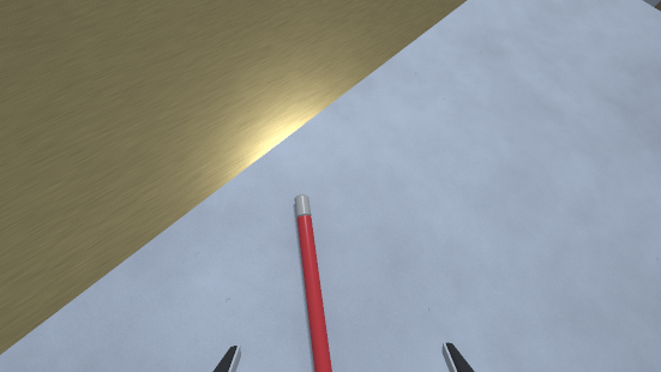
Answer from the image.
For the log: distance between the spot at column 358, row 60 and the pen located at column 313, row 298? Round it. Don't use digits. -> sixteen centimetres
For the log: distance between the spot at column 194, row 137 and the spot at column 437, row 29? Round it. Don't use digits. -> nineteen centimetres
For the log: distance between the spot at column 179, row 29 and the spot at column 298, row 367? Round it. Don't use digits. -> twenty-two centimetres
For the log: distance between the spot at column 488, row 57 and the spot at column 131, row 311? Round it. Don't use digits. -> twenty-eight centimetres
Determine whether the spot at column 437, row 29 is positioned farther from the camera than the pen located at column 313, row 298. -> yep
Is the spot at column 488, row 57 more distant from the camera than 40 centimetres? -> nope
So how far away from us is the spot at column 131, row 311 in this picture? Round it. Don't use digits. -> sixteen centimetres
